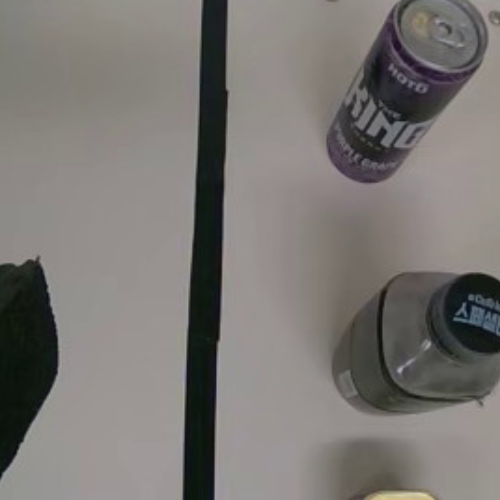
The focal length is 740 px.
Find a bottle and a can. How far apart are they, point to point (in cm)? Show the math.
Bottle: at (420, 349), depth ≈ 34.8 cm
Can: at (428, 47), depth ≈ 39.3 cm
Difference in the image plane ≈ 15.5 cm
Depth difference = 39.3 - 34.8 = 4.5 cm
Distance = sqrt(difference in the image plane^2 + depth difference^2) = sqrt(15.5^2 + 4.5^2) = 16.1 cm
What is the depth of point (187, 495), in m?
0.43
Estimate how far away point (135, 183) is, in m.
0.48
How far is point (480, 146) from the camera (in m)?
0.56
